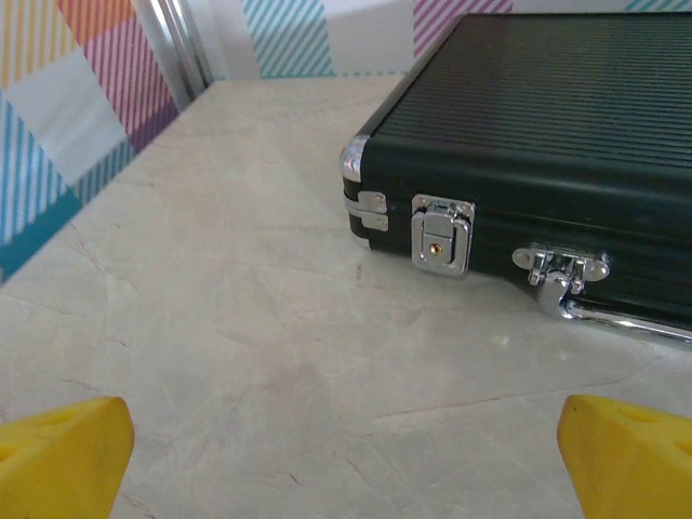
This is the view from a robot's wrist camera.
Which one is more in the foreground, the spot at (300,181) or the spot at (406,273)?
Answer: The spot at (406,273)
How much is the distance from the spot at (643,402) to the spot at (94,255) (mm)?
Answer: Approximately 306 mm
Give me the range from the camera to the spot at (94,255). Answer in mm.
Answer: Approximately 276 mm
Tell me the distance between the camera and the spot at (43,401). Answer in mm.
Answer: Approximately 201 mm
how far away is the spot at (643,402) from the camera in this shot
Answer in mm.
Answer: Approximately 162 mm
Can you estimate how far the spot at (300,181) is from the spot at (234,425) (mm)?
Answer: Approximately 177 mm
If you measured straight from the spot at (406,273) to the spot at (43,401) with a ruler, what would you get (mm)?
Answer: Approximately 188 mm
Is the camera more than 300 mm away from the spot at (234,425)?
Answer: No
